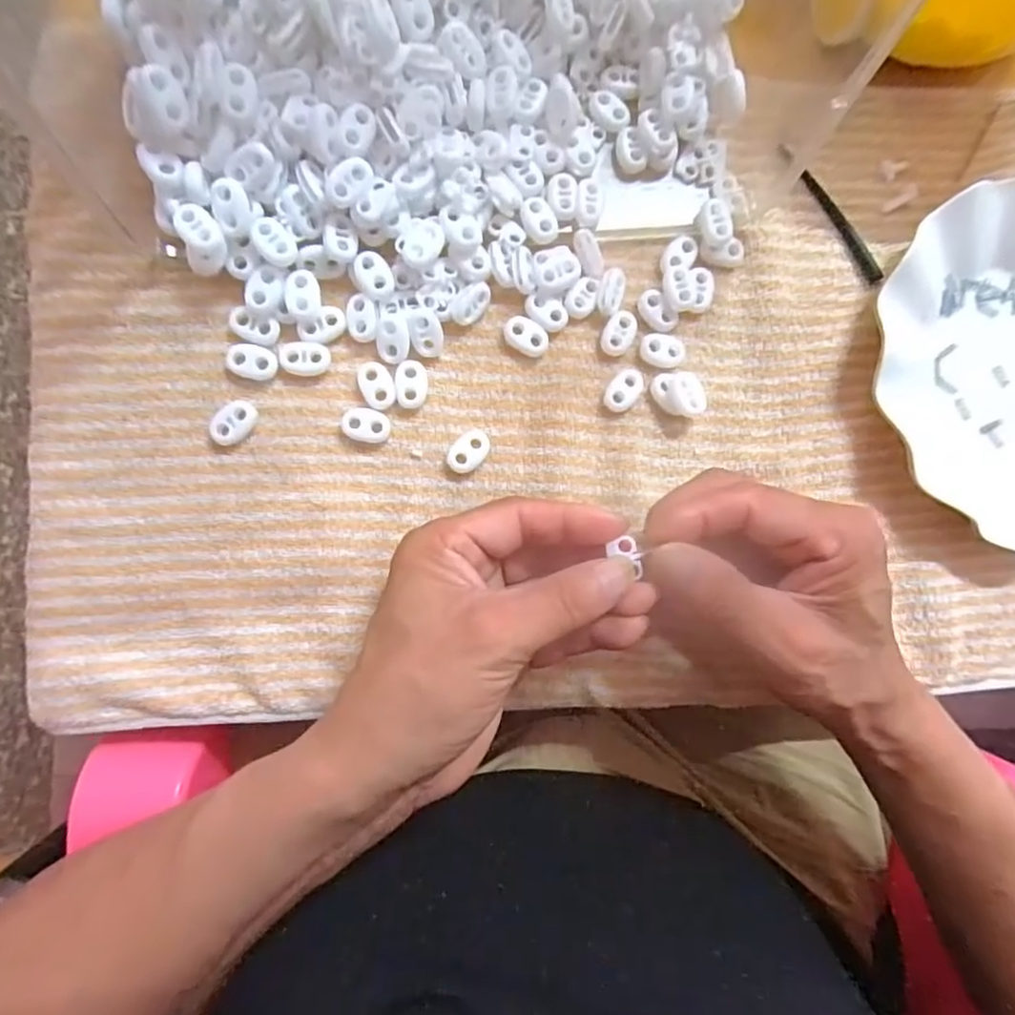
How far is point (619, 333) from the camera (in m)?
0.292
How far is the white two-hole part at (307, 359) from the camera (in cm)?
27.7
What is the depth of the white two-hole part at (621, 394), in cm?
29.5
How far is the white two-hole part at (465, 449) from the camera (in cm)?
28.5
